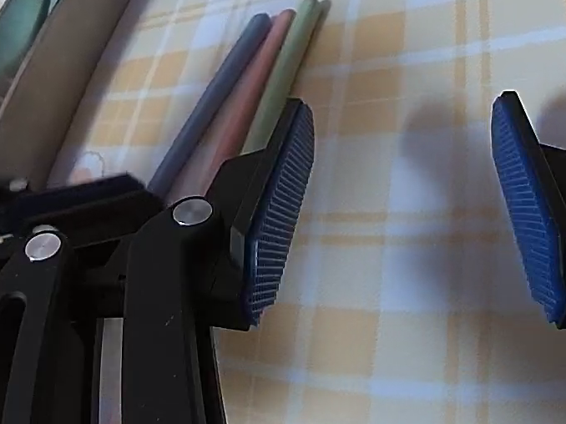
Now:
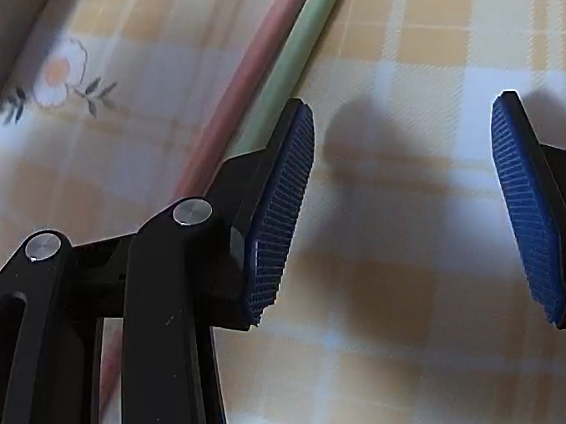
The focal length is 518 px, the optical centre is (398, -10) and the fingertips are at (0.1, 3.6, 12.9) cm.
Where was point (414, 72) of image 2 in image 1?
[354, 142]
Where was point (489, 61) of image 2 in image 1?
[416, 124]
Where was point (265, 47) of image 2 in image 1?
[235, 135]
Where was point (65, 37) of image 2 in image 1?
[86, 150]
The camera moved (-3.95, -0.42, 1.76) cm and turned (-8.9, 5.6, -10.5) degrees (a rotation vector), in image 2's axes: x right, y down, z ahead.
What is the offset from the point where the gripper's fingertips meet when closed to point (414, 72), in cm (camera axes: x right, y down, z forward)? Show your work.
In image 1: (354, 142)
Lens distortion: small
Without the rotation = (354, 142) rotated by (8.9, -5.6, 10.5) degrees = (285, 45)
Parallax in x = 285 - 414 = -129 px
Pixels from centre = 285 - 398 = -113 px
Depth = (focal length × move right - pixels from centre × move ahead) / parallax = (518 × (-3.95) - (-113) × 1.76) / (-129) = (-2046.1 - (-198.88)) / (-129) = -1847.22 / (-129) = 14.3 cm
Right of the camera = (x - centre x) × depth / focal length = (414 - 398) × 14.3 / 518 = 0.4 cm
Down from the camera = (y - centre y) × depth / focal length = (72 - (-10)) × 14.3 / 518 = 2.3 cm
From the fingertips = (right, down, depth) - fingertips = (0.4, 2.3, 14.3) - (0.1, 3.6, 12.9) = (0.3, -1.3, 1.4) cm
Between the fingers? no
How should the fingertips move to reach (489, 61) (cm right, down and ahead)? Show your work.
In image 1: (416, 124)
Lens distortion: small
Without the rotation = (416, 124) rotated by (8.9, -5.6, 10.5) degrees = (349, 38)
Parallax in x = 349 - 489 = -140 px
Pixels from centre = 349 - 398 = -49 px
Depth = (focal length × move right - pixels from centre × move ahead) / parallax = (518 × (-3.95) - (-49) × 1.76) / (-140) = (-2046.1 - (-86.24)) / (-140) = -1959.86 / (-140) = 14.0 cm
Right of the camera = (x - centre x) × depth / focal length = (489 - 398) × 14.0 / 518 = 2.5 cm
Down from the camera = (y - centre y) × depth / focal length = (61 - (-10)) × 14.0 / 518 = 1.9 cm
From the fingertips = (right, down, depth) - fingertips = (2.5, 1.9, 14.0) - (0.1, 3.6, 12.9) = (2.4, -1.7, 1.1) cm
Between the fingers? maybe
